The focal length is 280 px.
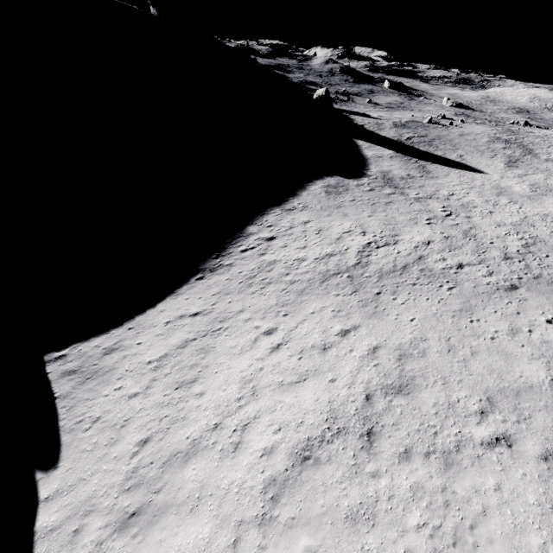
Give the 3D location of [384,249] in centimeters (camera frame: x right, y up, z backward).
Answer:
(731, 183, -1864)

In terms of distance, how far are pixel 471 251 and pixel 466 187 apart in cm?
1685

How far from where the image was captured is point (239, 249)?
18922mm

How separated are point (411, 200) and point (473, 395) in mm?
21093

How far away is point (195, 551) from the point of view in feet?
22.4

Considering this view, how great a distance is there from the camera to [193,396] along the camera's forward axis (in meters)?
10.4

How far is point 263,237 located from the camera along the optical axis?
66.2 feet

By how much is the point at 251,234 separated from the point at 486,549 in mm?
18190

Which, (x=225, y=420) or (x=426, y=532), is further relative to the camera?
(x=225, y=420)

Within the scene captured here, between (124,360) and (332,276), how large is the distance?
1139 centimetres

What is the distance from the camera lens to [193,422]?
9.62 meters

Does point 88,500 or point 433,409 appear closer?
point 88,500

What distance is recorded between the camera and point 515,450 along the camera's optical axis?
839 cm

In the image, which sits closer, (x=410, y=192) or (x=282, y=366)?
(x=282, y=366)

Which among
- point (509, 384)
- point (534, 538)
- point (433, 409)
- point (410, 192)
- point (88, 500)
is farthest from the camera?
point (410, 192)

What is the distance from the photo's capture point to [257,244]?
19.4 metres

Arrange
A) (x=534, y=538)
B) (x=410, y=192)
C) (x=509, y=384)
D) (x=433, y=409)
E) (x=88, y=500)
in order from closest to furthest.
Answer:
1. (x=534, y=538)
2. (x=88, y=500)
3. (x=433, y=409)
4. (x=509, y=384)
5. (x=410, y=192)

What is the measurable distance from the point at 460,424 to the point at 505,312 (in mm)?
7366

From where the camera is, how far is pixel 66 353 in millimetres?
11719

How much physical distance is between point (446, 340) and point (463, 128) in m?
59.5

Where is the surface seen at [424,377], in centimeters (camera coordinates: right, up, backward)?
(571, -388, -1065)

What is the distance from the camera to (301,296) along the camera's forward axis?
1502 cm

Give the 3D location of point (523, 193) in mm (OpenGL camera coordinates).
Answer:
(26013, 8792, -29156)
